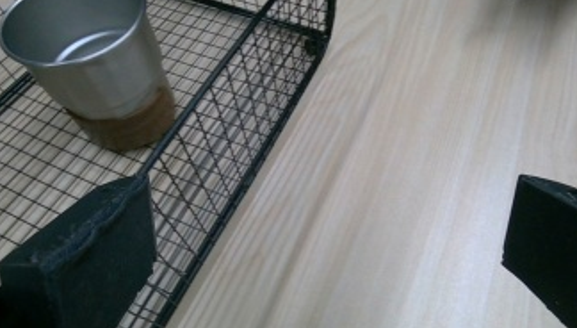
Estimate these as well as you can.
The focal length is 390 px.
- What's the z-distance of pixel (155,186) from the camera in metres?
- about 0.263 m
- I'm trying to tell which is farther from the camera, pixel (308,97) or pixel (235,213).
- pixel (308,97)
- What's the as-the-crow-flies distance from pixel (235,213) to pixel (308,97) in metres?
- about 0.109 m
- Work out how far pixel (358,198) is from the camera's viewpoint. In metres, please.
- about 0.254 m
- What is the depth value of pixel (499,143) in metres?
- about 0.273 m
